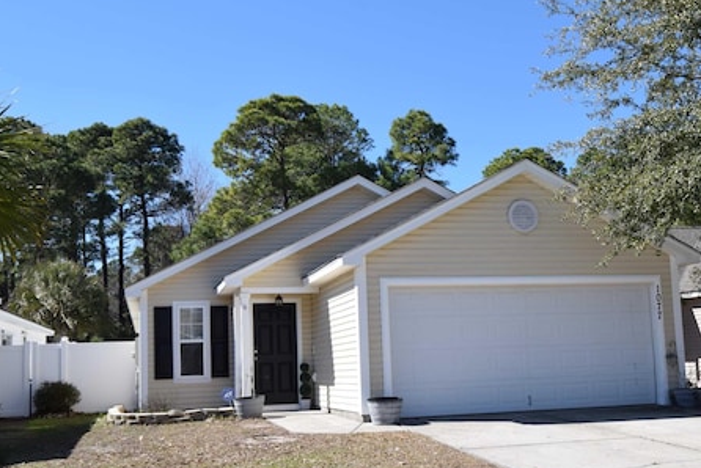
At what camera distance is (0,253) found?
27.7ft

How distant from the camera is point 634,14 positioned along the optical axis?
12.4 metres

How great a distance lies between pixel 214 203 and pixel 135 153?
25.0 ft

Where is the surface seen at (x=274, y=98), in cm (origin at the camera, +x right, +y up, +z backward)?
(-327, 584, -3433)

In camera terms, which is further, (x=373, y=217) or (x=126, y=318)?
(x=126, y=318)

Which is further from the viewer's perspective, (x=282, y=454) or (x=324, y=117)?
(x=324, y=117)

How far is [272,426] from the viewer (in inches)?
523

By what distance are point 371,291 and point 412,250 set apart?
1.04m

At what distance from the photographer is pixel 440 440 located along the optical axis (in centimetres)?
1059

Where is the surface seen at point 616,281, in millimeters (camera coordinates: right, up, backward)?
(4886, -877, -14288)

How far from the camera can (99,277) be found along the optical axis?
42263 mm

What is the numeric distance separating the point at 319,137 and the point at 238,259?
17.1 m

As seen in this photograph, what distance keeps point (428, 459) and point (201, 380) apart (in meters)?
9.27

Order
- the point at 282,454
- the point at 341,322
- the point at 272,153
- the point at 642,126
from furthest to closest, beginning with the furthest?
the point at 272,153 → the point at 341,322 → the point at 642,126 → the point at 282,454

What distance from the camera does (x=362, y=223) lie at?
17.6m

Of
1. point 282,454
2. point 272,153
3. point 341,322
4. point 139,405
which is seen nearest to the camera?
point 282,454

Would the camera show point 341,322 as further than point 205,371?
No

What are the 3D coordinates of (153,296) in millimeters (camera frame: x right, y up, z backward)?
(-4319, -1364, -17358)

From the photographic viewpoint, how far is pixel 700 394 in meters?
13.9

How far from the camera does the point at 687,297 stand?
21.9m

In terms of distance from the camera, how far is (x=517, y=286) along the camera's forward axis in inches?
551

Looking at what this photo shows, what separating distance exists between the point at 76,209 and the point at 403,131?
1634 centimetres

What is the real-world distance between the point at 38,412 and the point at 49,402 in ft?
1.47
